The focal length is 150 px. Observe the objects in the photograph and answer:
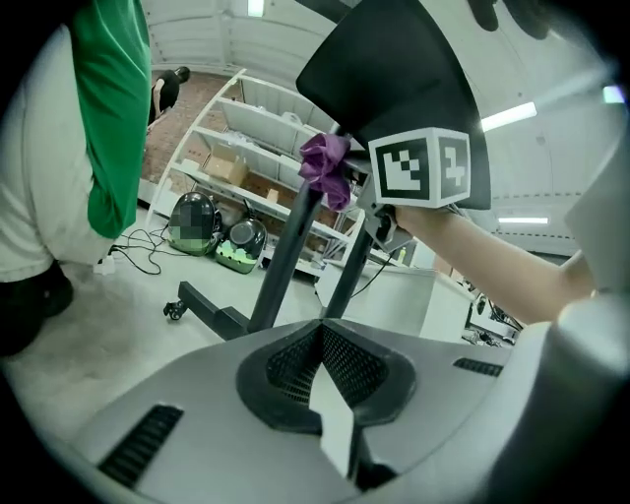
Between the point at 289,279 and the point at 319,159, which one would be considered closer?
the point at 319,159

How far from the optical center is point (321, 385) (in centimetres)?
33.6

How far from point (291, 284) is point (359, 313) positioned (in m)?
0.743

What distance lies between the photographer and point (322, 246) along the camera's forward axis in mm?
2072

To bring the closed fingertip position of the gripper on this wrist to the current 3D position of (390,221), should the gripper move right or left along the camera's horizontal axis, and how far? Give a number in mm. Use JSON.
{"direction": "right", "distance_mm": 93}

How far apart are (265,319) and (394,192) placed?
0.293 m

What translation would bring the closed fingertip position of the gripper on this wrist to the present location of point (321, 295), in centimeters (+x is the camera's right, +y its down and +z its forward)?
(2.5, 29.6, 95.8)

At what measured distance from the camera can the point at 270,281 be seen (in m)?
0.266

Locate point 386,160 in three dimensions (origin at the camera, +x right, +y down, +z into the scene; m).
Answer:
(0.066, -0.083, 0.122)

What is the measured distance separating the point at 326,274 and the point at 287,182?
124.2cm

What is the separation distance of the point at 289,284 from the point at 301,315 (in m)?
0.491

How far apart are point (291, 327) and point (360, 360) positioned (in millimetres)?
50

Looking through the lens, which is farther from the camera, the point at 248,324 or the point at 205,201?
the point at 205,201

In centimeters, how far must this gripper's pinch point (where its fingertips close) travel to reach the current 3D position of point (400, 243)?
17.5

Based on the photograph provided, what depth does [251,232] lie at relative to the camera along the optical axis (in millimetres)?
996

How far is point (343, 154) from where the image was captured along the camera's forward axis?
207 millimetres

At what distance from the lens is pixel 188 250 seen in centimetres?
79.8

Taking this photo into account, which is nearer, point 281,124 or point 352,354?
point 352,354

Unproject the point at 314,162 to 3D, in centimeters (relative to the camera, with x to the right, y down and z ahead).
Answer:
(-0.4, -14.0, 22.4)

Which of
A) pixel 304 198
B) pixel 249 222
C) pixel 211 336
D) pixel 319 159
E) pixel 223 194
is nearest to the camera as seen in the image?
pixel 319 159

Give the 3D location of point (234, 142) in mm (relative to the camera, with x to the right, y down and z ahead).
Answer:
(-737, -957, 1068)

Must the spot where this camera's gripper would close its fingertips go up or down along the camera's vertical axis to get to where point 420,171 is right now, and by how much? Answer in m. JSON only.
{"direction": "up", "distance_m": 0.117}

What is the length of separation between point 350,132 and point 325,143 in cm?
13.1

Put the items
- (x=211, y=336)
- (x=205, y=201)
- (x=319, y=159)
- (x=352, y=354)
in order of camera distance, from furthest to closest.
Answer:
(x=205, y=201), (x=211, y=336), (x=319, y=159), (x=352, y=354)

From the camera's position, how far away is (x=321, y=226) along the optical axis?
137.9 centimetres

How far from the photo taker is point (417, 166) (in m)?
0.101

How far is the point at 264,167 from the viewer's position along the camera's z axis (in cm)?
148.6
